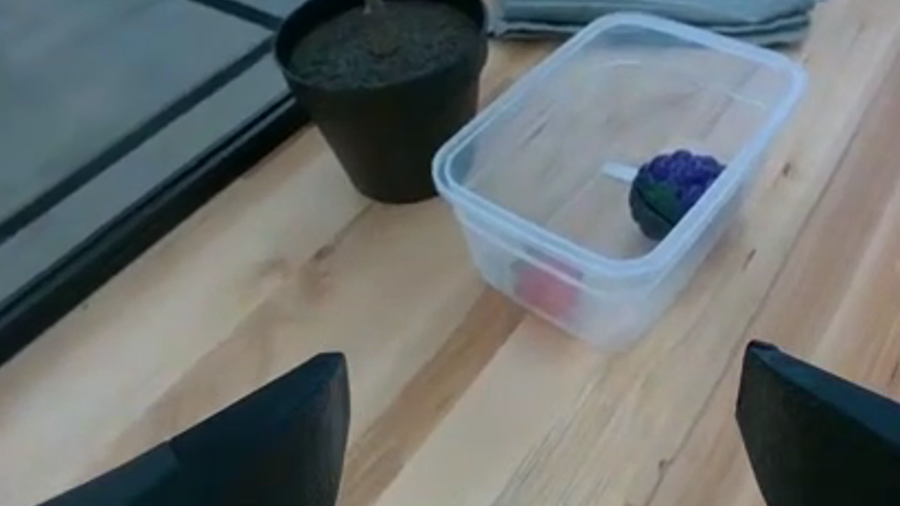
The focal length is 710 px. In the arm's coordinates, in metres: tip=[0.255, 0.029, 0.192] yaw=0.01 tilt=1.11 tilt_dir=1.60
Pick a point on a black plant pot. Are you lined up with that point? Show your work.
Black plant pot: pixel (386, 125)
Where the gripper would land, going straight down: below the picture
Error right in the picture ≈ -0.064 m
Error up in the picture ≈ 0.249 m
Picture right, in the arm's axes = (cos(yaw), sin(yaw)) = (cos(0.01), sin(0.01)) = (1.000, 0.010)
Picture up, in the arm's axes = (-sin(yaw), cos(yaw)) = (-0.010, 1.000)
Move = error right * picture right + error up * picture up = -0.064 * (1.000, 0.010) + 0.249 * (-0.010, 1.000) = (-0.066, 0.248) m
New position = tip + move = (0.255, 0.029) + (-0.066, 0.248) = (0.189, 0.277) m
Length of the move = sqrt((-0.066)^2 + 0.248^2) = 0.257 m
Lined up (within 0.02 m)? 0.257 >= 0.02, so no
